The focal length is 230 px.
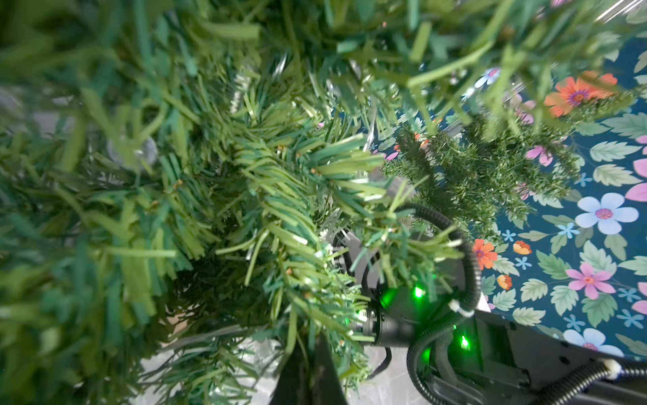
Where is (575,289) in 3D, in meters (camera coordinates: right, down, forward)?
(0.648, 0.197, 0.556)

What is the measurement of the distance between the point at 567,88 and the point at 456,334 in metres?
0.753

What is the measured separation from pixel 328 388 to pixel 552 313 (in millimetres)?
835

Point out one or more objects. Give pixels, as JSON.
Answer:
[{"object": "clear bulb", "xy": [133, 151]}]

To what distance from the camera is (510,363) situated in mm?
189

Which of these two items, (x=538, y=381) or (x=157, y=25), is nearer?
(x=157, y=25)

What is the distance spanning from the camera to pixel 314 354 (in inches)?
2.87

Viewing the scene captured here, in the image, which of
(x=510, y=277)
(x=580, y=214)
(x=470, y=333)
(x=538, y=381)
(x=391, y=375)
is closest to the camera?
(x=538, y=381)

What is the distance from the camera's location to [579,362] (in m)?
0.184

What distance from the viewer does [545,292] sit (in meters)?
0.594

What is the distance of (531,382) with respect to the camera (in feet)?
0.583

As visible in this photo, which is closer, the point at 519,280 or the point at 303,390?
the point at 303,390

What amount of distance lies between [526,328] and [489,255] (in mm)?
593

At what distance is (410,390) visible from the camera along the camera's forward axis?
15.40 inches

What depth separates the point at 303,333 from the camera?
0.080 meters

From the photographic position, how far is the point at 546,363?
0.186 metres

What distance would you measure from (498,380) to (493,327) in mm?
45

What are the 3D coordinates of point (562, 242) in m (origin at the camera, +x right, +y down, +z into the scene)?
(0.640, 0.092, 0.577)
